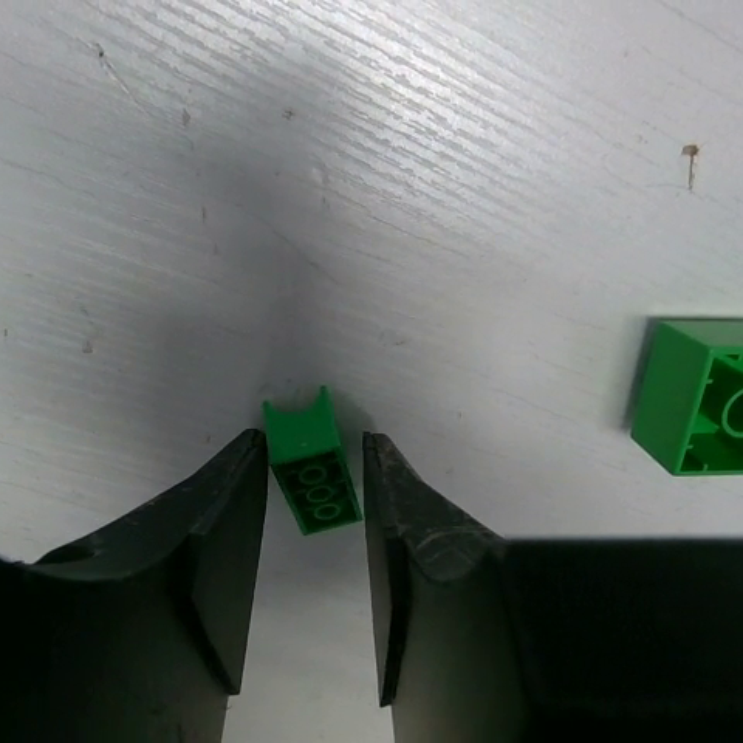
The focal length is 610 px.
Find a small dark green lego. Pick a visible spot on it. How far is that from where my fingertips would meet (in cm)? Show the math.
Where the fingertips would meet: pixel (313, 445), depth ~ 14.9 cm
Small dark green lego: pixel (307, 460), depth ~ 13.7 cm
Ahead = object depth - fingertip depth = 13.7 - 14.9 = -1.2 cm
Right of the fingertips ~ -0.1 cm
Down from the fingertips ~ 0.2 cm
Straight-line distance = sqrt(ahead**2 + right**2 + down**2) = sqrt((-1.2)**2 + (-0.1)**2 + 0.2**2) = 1.2 cm
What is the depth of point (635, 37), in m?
0.122
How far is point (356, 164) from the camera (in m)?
0.127
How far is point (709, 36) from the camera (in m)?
0.124
